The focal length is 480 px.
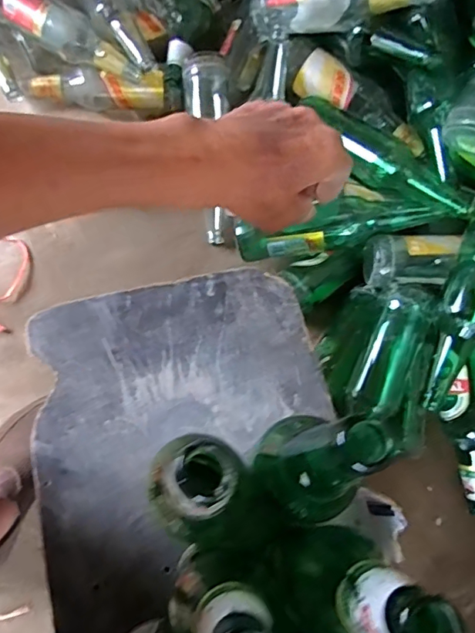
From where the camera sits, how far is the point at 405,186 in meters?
0.66

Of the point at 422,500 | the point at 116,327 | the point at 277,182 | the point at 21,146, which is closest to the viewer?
the point at 21,146

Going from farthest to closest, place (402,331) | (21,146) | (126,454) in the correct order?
(402,331)
(126,454)
(21,146)

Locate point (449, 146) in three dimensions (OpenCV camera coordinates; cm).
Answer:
(27.1, -21.8, 67.4)

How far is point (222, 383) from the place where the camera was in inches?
19.25

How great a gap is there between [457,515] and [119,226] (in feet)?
2.08

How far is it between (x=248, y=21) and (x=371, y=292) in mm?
472

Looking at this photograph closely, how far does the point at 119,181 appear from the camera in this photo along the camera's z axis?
262mm

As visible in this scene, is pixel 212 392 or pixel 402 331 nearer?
pixel 212 392

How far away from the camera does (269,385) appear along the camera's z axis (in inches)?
19.23

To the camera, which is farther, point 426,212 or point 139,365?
point 426,212

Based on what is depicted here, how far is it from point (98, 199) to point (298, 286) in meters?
0.45

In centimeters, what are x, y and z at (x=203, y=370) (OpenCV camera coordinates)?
(-3.7, 5.6, 49.4)

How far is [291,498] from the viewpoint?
0.958ft

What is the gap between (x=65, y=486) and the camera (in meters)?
0.43

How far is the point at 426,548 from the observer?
0.68 m

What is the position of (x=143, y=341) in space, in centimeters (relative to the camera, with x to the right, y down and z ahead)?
(-10.0, 2.6, 49.5)

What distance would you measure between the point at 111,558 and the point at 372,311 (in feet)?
1.48

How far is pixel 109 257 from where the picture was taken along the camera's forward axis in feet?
2.40

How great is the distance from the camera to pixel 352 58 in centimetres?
72.7

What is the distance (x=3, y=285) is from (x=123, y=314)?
30.3 centimetres

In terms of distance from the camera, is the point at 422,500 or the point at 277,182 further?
the point at 422,500

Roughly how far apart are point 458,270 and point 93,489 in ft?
1.61
